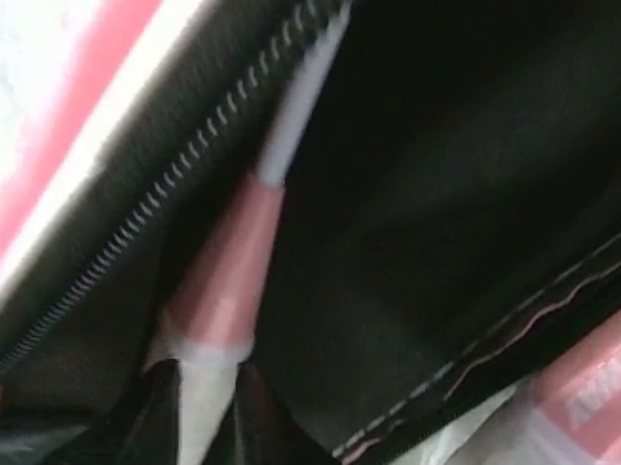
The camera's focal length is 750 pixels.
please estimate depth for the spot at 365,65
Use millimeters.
Estimated at 160 mm.

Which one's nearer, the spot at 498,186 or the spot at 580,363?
Should be the spot at 580,363.

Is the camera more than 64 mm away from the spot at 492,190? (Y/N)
Y

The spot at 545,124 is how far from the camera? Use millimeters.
139 mm from the camera.

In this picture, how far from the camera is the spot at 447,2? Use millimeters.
147 mm from the camera.

